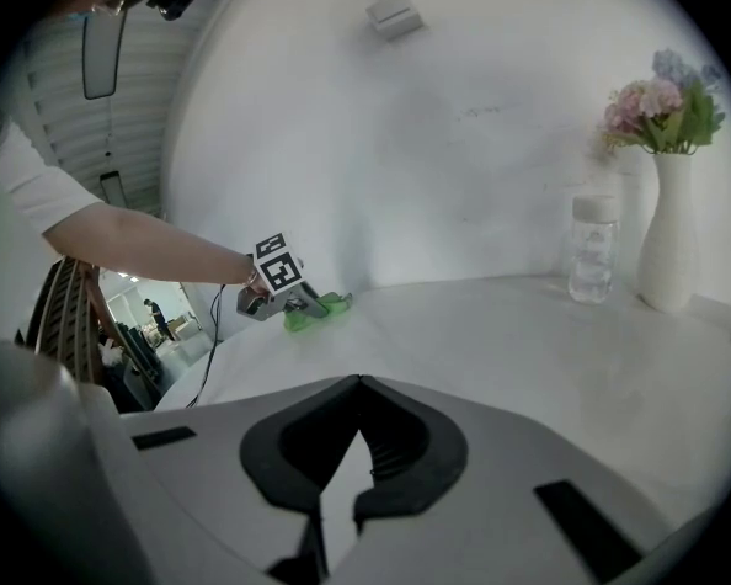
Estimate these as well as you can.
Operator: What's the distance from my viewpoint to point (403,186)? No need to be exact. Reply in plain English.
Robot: The camera depth at point (403,186) is 346 millimetres.
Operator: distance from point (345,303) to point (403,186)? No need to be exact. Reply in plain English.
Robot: A straight line from point (345,303) to point (403,186) would be 285 millimetres long.
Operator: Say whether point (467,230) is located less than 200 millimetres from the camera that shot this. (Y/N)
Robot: N
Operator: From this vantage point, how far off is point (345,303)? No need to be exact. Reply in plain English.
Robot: Point (345,303) has a depth from the camera of 428 millimetres.
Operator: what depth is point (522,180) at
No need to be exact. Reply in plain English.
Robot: The z-distance from the camera to point (522,180) is 235 millimetres.
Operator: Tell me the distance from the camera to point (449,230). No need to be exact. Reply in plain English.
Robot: The camera is separated from point (449,230) by 344 millimetres.
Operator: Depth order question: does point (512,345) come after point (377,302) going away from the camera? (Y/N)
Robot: N
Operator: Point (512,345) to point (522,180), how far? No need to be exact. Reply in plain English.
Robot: Taking depth into account, point (512,345) and point (522,180) are 277 millimetres apart.
